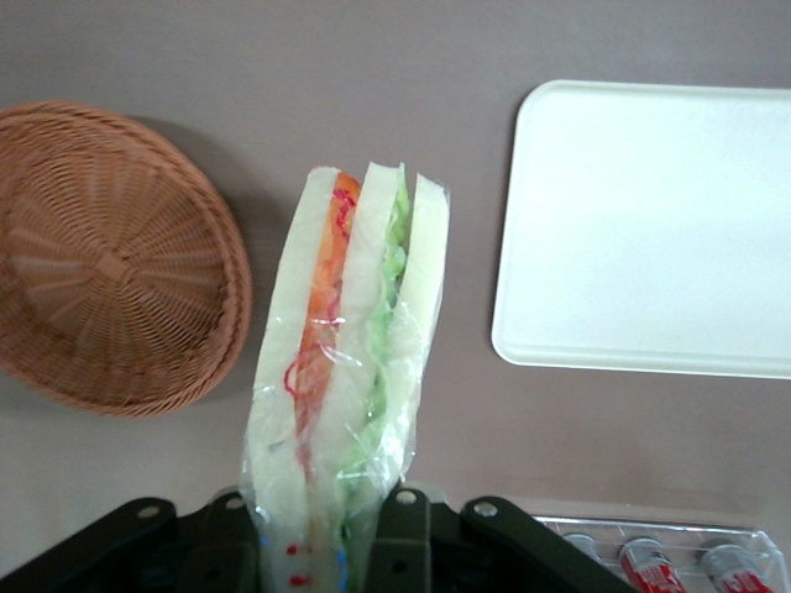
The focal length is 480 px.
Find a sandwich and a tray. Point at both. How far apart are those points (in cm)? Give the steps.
Sandwich: pixel (349, 371), depth ~ 12.7 cm
Tray: pixel (654, 222), depth ~ 44.0 cm
Difference in the image plane ~ 26.5 cm
Depth difference = 44.0 - 12.7 = 31.3 cm
Distance = sqrt(difference in the image plane**2 + depth difference**2) = sqrt(26.5**2 + 31.3**2) = 41.0 cm
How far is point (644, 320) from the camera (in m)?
0.475
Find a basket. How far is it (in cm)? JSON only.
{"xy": [106, 255], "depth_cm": 45.9}
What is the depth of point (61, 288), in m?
0.475
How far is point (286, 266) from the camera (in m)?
0.143
